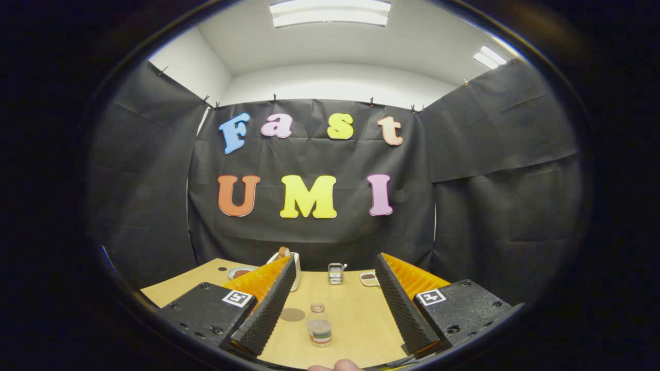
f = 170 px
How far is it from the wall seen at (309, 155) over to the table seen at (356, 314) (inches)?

42.1 inches

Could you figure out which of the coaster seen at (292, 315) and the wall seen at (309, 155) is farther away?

the wall

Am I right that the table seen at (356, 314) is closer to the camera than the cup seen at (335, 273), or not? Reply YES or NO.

YES

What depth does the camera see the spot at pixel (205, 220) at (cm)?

96.5 centimeters

